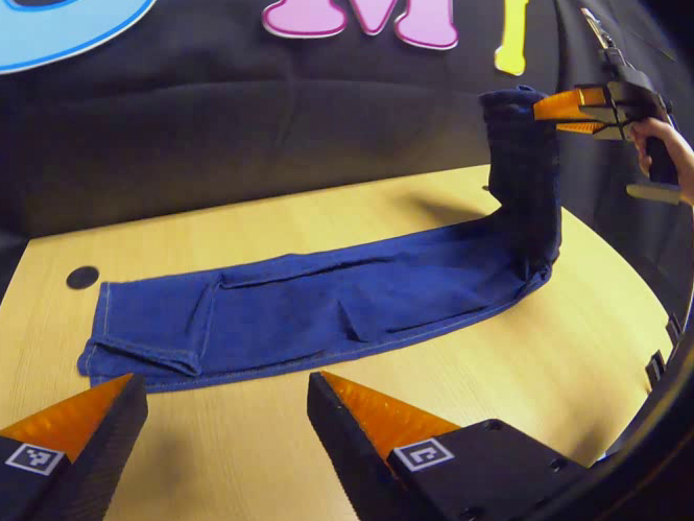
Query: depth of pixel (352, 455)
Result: 9.4 cm.
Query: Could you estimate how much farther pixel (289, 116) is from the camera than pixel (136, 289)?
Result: 7.6 cm.
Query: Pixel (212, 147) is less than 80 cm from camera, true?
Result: Yes.
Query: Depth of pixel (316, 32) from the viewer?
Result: 33.8 cm.
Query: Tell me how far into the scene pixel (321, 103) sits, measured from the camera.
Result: 44.0 cm.
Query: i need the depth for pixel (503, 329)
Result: 40.1 cm.
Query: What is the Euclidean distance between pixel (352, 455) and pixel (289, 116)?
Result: 46.1 cm.
